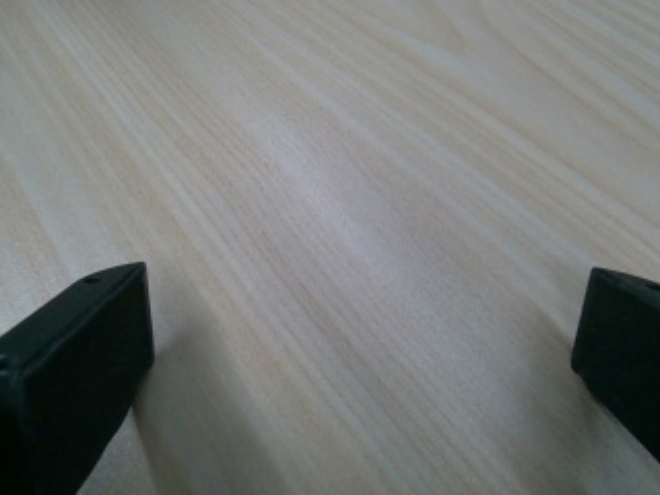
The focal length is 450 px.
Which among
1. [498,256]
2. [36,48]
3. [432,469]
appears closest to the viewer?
[432,469]

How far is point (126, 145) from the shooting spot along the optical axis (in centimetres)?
12.4

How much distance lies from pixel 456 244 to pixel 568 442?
0.048 meters

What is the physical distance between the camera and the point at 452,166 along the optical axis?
0.122 metres

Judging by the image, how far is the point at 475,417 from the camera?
9.3 centimetres

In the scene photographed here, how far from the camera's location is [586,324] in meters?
0.084

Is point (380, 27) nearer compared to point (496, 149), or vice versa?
point (496, 149)

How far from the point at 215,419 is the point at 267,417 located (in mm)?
11

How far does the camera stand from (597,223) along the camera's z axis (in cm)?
11.5

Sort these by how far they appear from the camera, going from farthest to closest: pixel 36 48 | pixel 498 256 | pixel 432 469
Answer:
pixel 36 48 → pixel 498 256 → pixel 432 469

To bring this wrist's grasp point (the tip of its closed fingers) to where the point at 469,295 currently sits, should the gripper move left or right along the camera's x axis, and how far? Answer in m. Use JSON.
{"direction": "right", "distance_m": 0.027}

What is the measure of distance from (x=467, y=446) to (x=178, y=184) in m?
0.092

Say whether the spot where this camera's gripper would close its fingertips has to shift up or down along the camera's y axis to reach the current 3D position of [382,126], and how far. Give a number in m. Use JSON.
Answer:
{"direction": "up", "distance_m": 0.041}

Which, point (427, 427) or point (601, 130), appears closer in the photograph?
point (427, 427)

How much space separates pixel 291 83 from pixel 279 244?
55mm

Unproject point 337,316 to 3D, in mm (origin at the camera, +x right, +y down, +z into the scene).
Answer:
(2, 16, 102)

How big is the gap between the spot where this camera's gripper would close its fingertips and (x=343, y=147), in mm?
36

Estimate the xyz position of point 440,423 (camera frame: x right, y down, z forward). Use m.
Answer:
(0.022, 0.036, 0.092)

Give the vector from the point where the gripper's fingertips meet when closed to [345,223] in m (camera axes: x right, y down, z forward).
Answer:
(-0.002, -0.012, 0.001)

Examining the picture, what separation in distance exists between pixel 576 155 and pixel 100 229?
12.8 centimetres

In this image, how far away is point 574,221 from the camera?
4.53 inches

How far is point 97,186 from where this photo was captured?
11.7 cm

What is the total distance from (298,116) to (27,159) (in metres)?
0.076

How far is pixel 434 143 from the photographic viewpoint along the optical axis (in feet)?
0.413

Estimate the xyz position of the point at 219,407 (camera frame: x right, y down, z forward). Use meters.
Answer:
(-0.023, 0.033, 0.093)

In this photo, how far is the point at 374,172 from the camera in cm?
12.1

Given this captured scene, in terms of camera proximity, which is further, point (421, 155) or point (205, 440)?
point (421, 155)
